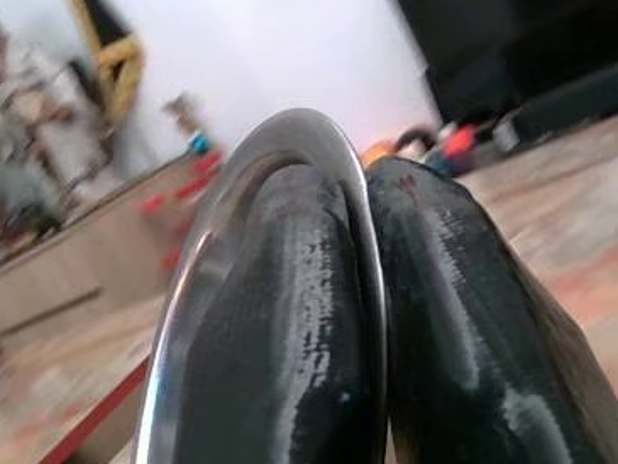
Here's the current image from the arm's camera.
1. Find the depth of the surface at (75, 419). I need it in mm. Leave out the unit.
788
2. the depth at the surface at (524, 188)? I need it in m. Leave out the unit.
0.705
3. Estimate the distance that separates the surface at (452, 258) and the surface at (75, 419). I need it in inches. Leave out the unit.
31.6
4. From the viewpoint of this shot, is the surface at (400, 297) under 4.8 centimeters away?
no
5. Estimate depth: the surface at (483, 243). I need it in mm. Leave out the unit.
73
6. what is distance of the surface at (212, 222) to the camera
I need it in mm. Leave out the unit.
186
